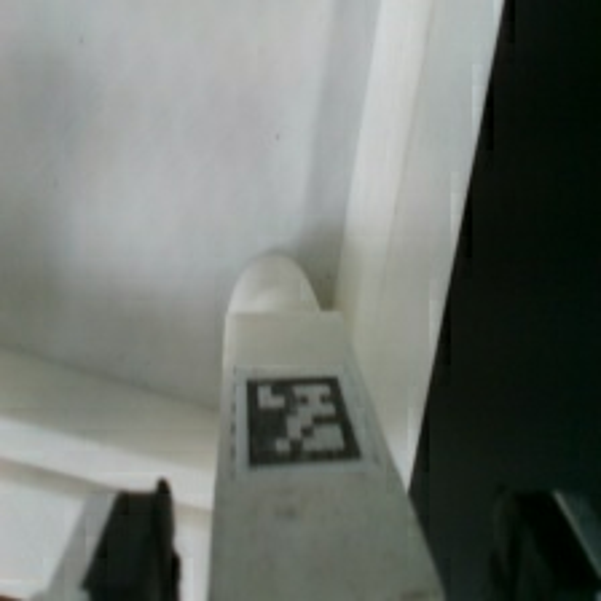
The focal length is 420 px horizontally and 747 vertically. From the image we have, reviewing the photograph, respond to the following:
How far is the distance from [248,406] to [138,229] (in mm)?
71

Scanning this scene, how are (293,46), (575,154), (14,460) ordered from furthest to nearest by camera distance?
(575,154)
(293,46)
(14,460)

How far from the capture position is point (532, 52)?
0.152 metres

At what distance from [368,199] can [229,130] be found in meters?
0.046

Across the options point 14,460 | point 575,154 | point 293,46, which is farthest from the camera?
point 575,154

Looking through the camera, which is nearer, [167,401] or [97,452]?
[97,452]

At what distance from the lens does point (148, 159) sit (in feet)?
0.437

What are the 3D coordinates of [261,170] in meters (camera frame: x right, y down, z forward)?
(-0.014, -0.023, 0.139)

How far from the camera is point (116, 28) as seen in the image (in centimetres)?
12.6

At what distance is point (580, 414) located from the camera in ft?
0.590

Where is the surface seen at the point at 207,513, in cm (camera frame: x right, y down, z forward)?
(-2.9, 3.6, 12.6)

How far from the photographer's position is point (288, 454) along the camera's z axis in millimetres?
74

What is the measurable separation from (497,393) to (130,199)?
0.143m

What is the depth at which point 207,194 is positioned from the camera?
138 mm

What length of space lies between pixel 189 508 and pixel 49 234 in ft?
0.211

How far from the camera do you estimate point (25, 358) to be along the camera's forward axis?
134 millimetres

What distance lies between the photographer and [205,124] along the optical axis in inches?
5.30

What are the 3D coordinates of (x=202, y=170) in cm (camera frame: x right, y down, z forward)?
(-3.3, -2.3, 13.6)

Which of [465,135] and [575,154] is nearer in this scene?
[465,135]

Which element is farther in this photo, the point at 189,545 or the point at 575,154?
the point at 575,154

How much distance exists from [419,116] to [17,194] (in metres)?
0.120

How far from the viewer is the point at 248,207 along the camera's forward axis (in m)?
0.140
